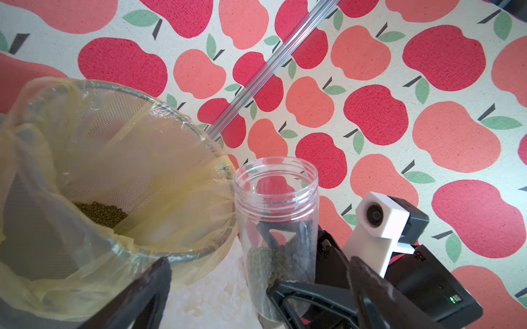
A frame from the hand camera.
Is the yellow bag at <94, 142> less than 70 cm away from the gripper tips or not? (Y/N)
Y
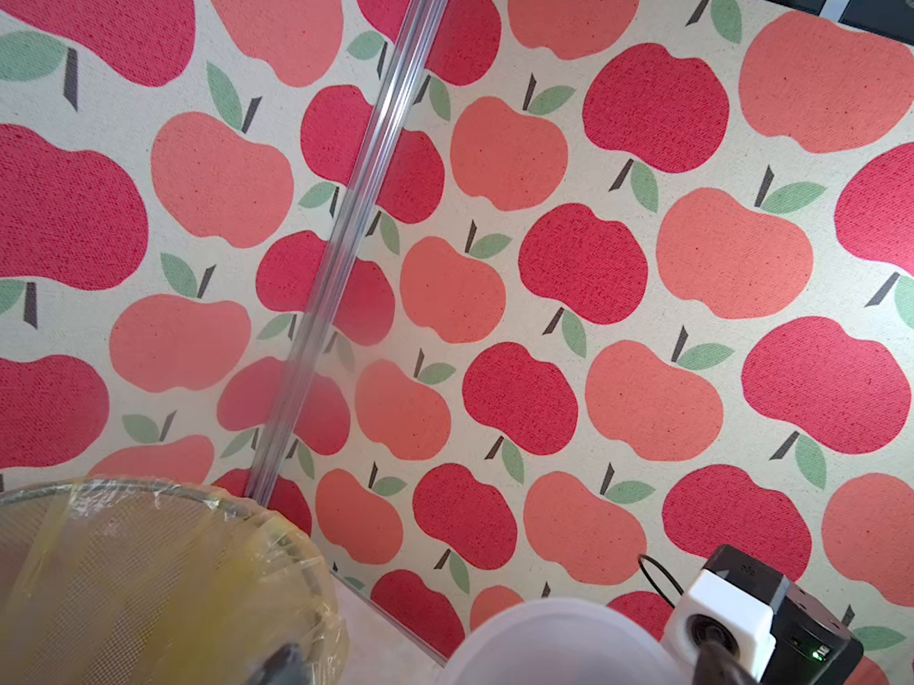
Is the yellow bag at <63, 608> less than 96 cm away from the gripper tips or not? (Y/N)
Y
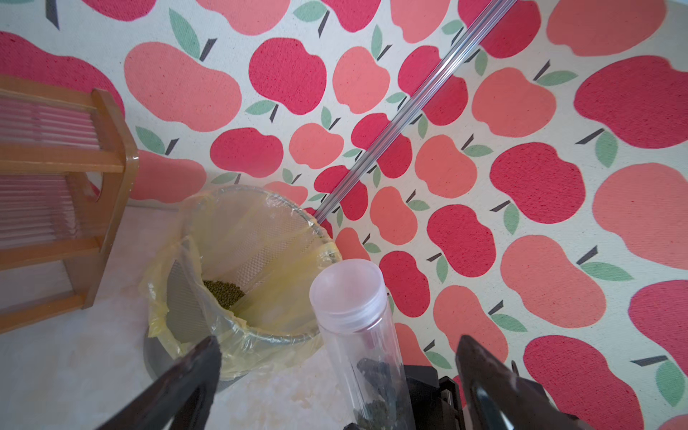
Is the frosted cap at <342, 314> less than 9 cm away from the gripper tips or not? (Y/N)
Y
